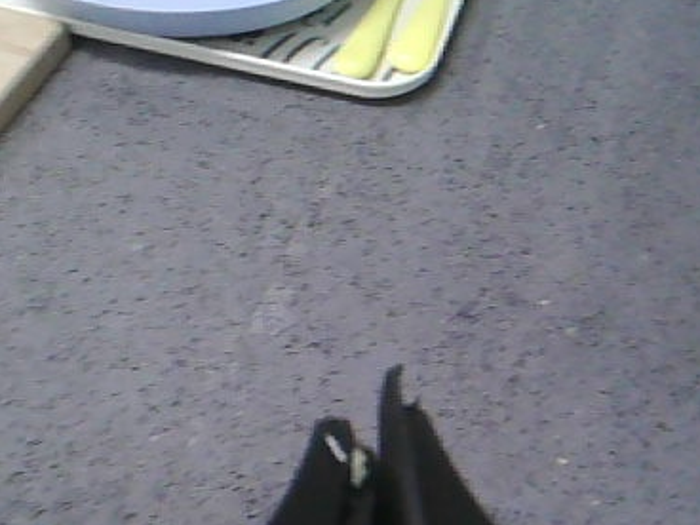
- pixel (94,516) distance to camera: 0.324 m.
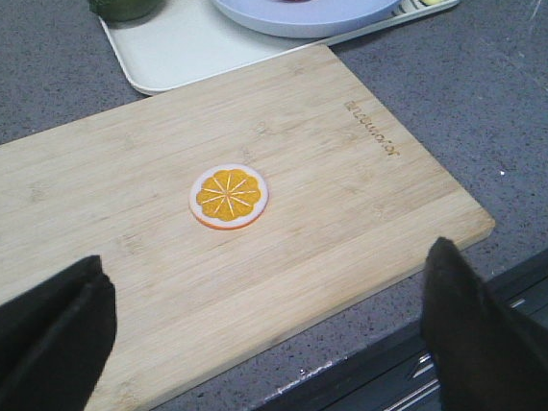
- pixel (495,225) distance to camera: 0.325 m.
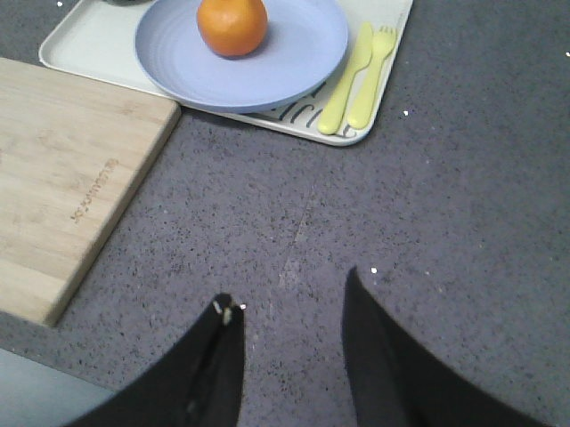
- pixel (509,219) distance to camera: 0.386 m.
